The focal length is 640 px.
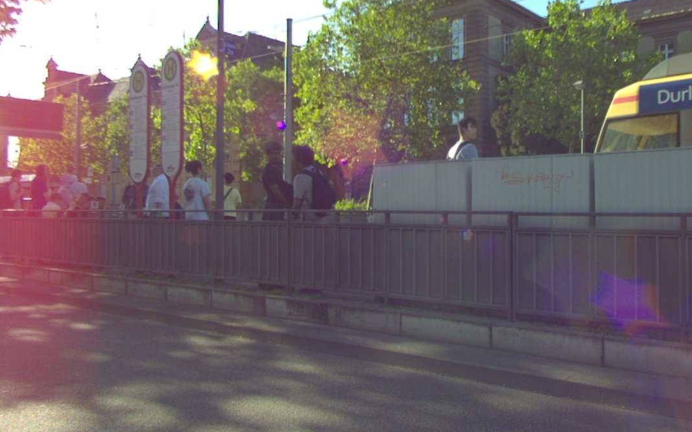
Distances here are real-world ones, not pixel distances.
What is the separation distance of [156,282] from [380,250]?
393cm

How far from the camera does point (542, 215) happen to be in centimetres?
540

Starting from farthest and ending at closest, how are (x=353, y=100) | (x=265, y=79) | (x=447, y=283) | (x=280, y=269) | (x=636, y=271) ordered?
(x=265, y=79), (x=353, y=100), (x=280, y=269), (x=447, y=283), (x=636, y=271)

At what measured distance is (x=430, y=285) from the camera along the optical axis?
6.06m

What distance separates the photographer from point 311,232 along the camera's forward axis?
714cm

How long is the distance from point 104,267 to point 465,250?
20.8 feet

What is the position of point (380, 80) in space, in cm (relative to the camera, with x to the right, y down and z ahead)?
(199, -735, 3548)

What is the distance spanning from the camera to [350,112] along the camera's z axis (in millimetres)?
38188

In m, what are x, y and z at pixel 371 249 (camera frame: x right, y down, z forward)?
(0.27, 0.33, 6.62)

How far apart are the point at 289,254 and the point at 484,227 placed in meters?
2.52

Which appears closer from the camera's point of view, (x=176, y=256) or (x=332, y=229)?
(x=332, y=229)

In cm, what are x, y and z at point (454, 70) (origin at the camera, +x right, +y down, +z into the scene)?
(768, -1002, 4472)

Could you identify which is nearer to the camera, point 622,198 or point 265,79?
point 622,198

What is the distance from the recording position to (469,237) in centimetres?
581

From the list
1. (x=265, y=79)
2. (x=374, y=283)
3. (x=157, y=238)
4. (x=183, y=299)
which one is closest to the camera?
(x=374, y=283)

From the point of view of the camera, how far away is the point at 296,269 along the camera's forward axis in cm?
734

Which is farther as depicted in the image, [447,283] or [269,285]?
[269,285]

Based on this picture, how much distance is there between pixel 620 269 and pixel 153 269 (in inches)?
257

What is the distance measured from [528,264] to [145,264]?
594 cm

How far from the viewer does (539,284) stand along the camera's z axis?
530 cm

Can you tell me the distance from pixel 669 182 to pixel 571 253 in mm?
929

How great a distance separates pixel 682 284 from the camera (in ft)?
15.0

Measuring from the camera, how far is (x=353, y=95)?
1338 inches
